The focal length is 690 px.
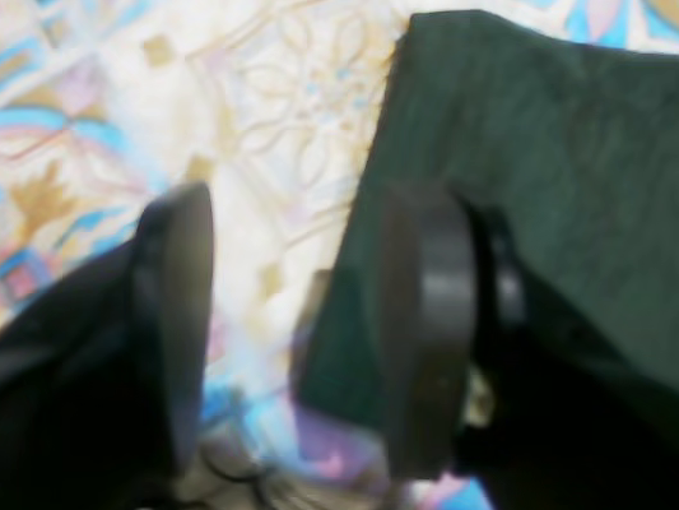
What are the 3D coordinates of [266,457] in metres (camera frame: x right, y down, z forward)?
(-0.018, 0.051, 0.172)

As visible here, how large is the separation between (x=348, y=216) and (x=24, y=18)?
10.0cm

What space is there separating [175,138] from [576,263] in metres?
0.107

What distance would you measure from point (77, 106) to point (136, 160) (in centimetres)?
2.1

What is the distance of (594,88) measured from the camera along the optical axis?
0.178 metres

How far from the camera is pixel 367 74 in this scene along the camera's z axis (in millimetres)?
179

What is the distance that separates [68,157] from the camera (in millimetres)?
177

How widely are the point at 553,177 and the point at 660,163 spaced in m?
0.028

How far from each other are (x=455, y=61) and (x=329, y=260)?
5.9 centimetres

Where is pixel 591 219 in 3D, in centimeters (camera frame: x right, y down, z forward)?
(6.3, -0.9, 17.6)

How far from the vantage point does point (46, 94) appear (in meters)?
0.179

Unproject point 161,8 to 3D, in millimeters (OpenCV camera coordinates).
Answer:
(-47, -64, 180)

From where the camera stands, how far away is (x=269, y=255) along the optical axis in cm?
17.5

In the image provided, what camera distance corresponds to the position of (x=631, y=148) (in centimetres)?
17.8

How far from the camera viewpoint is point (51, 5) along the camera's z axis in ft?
0.593

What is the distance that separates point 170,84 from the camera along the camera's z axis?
179mm

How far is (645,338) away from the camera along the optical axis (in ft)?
0.568

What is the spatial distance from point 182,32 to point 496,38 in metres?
0.080
